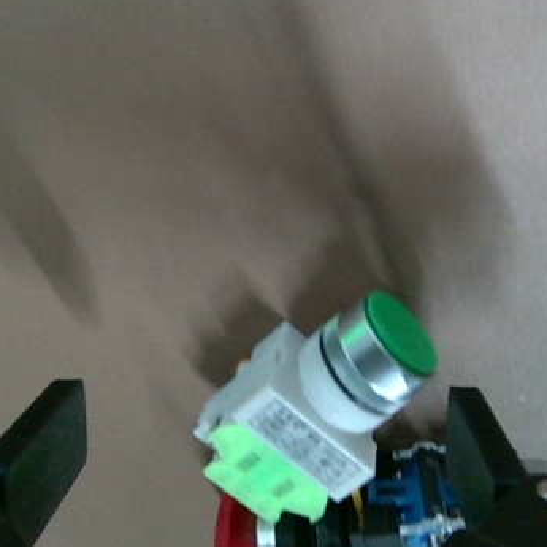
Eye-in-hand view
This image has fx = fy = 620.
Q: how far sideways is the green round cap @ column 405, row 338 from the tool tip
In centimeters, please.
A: 3.4 cm right
